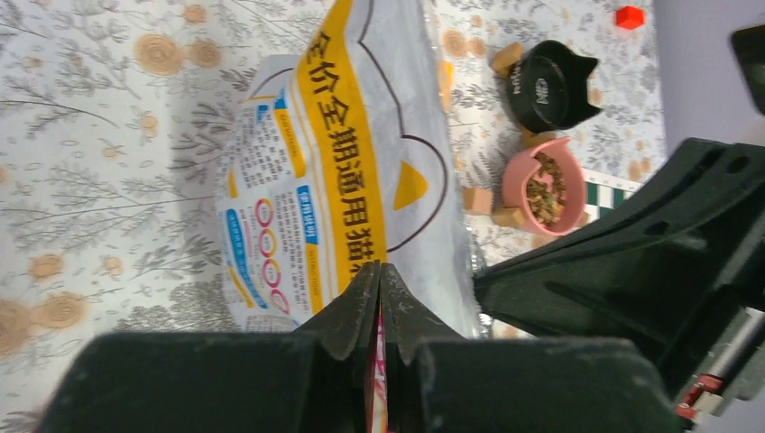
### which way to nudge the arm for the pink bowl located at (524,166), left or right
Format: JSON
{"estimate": "right"}

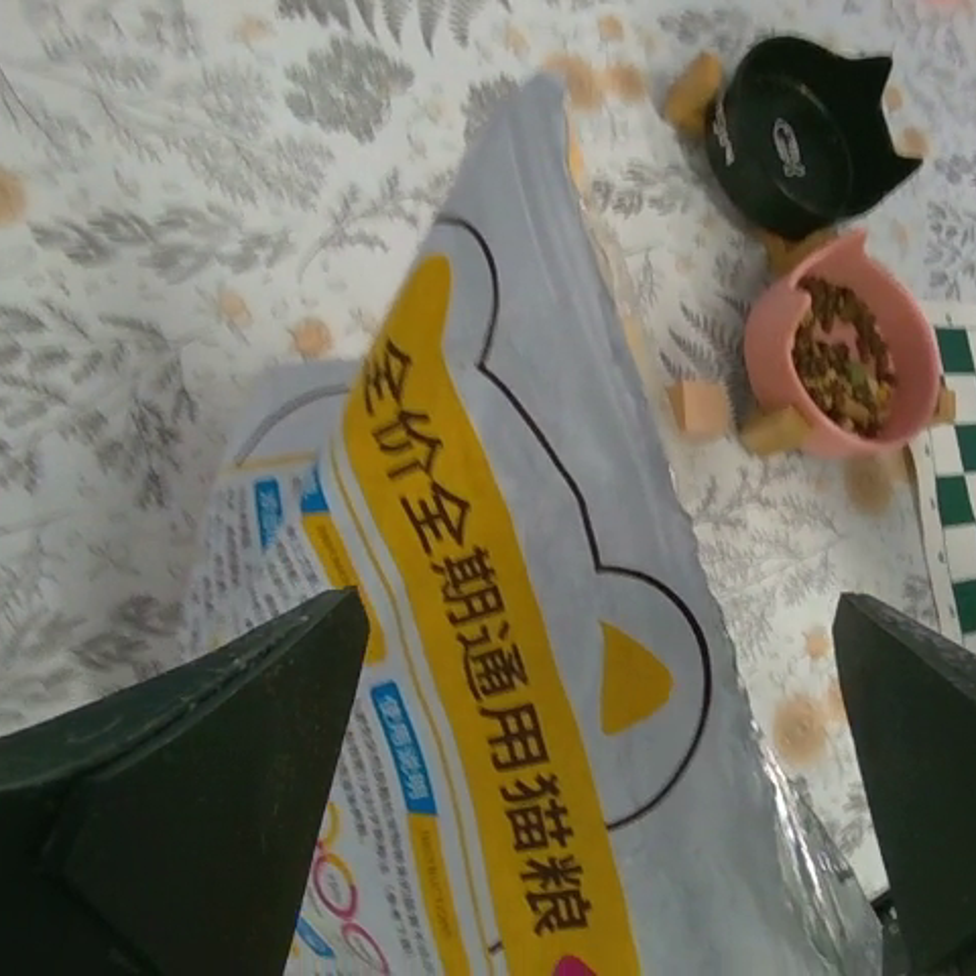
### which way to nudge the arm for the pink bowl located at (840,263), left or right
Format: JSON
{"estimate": "right"}

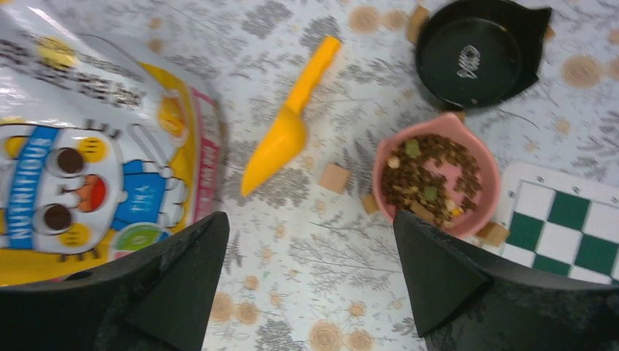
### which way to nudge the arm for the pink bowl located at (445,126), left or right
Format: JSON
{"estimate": "right"}

